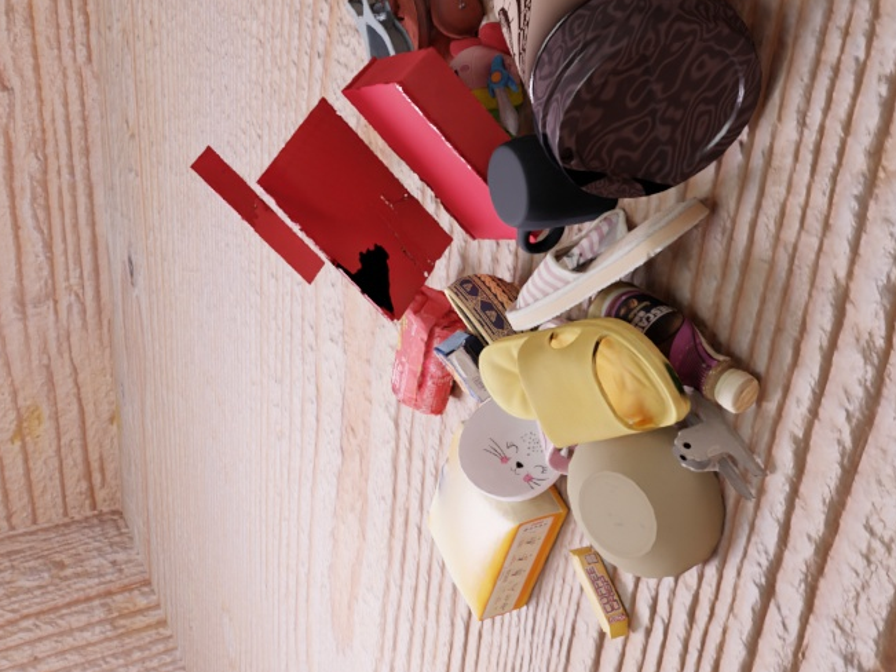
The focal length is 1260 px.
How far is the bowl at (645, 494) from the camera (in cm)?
110.0
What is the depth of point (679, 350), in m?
1.018
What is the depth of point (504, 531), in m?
1.355
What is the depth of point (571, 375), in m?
1.049
